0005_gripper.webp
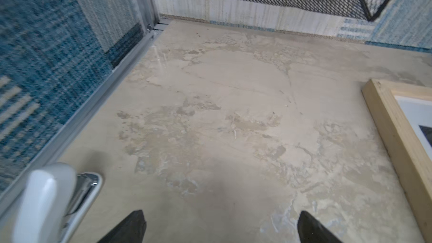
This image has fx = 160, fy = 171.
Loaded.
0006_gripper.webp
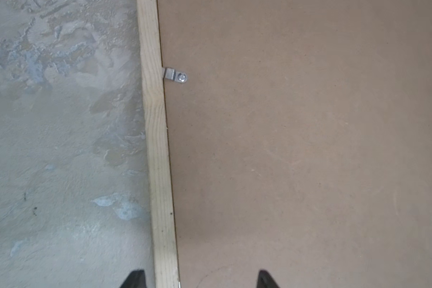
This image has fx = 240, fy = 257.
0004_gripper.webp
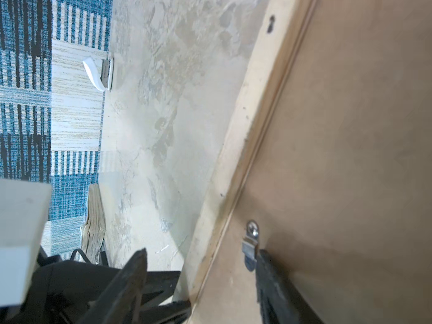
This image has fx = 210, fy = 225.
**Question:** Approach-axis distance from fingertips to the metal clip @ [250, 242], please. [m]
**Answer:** approximately 0.015 m

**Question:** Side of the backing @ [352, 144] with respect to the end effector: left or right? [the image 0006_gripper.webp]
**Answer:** right

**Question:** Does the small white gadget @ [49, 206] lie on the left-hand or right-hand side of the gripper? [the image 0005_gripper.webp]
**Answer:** left

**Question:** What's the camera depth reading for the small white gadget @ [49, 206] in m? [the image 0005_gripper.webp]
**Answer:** approximately 0.117 m

